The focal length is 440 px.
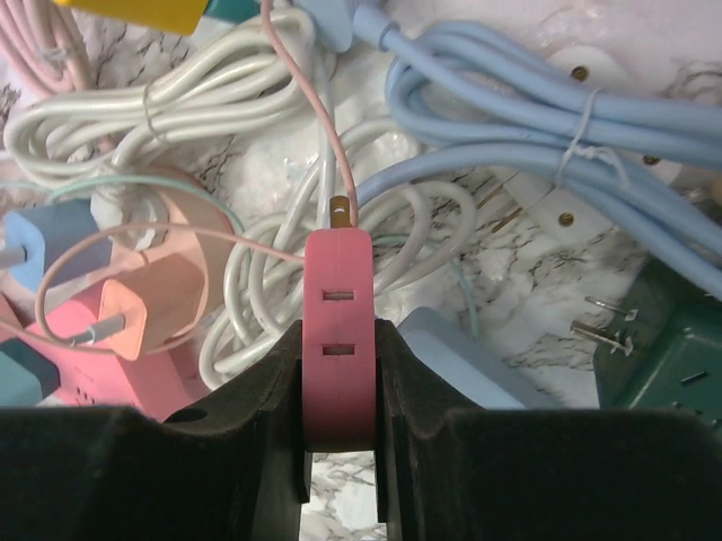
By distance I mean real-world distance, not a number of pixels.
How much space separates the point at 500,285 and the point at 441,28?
115 mm

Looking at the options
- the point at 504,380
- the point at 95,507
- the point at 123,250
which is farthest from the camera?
the point at 123,250

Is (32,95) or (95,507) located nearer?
(95,507)

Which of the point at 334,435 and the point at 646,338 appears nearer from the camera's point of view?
the point at 334,435

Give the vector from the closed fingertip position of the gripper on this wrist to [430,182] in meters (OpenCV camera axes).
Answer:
(0.035, -0.060, 0.047)

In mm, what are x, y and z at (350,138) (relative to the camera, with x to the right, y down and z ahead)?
(-6, -61, 202)

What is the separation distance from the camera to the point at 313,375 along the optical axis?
0.103m

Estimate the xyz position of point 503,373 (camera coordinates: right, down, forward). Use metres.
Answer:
(0.062, 0.045, 0.196)

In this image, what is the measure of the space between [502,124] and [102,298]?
195 mm

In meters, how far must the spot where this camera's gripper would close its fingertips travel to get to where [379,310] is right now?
0.094

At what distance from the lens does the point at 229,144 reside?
0.240 meters

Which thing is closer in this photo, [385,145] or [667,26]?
[667,26]

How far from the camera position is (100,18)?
0.241 meters

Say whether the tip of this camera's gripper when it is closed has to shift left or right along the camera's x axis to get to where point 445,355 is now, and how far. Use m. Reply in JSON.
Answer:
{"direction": "right", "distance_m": 0.040}

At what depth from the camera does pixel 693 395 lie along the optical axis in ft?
0.472

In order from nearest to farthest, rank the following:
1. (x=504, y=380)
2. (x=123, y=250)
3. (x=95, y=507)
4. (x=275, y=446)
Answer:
(x=95, y=507), (x=275, y=446), (x=504, y=380), (x=123, y=250)

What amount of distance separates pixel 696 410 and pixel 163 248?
24.9 cm

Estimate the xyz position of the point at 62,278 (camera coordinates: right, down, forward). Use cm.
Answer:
(-16.4, 0.3, 23.8)

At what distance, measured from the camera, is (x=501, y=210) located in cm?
19.8

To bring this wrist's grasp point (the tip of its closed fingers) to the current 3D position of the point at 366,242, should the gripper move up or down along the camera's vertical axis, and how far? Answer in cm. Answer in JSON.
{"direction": "up", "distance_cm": 2.7}

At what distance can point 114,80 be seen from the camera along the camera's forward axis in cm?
25.2

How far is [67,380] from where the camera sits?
0.925 feet

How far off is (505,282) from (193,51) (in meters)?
0.198

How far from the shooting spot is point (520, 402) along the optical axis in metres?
0.184

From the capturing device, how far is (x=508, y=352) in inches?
8.80

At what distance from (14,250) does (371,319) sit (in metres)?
0.211

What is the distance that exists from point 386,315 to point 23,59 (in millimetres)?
274
